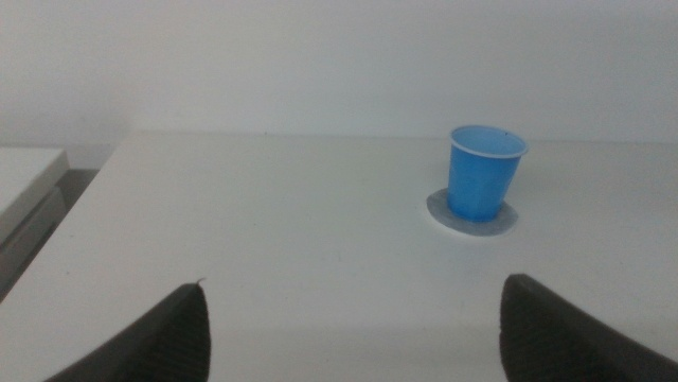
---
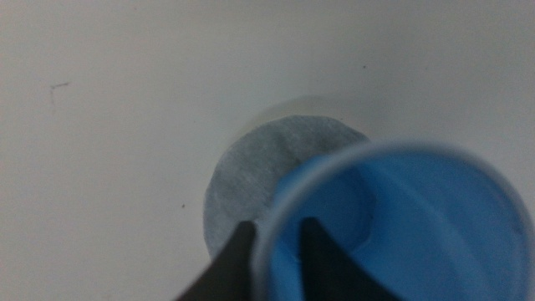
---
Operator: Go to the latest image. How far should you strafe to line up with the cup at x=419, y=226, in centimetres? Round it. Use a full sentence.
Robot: Laterally, the cup at x=419, y=226 lies away from the gripper tips by 7 centimeters to the right.
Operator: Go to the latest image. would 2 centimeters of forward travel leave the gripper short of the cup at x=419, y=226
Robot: Yes.
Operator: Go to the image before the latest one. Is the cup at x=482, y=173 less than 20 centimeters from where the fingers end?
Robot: No.
